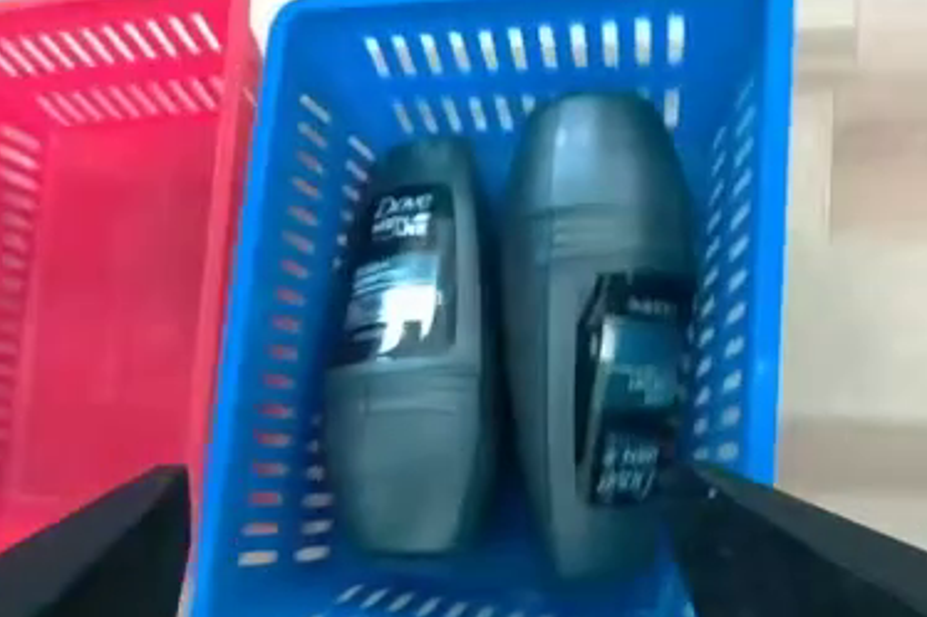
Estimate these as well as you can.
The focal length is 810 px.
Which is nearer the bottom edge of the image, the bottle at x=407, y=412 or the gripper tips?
the gripper tips

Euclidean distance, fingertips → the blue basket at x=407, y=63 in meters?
0.127

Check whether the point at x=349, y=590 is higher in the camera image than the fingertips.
no

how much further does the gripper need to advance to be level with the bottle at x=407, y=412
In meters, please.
0.070

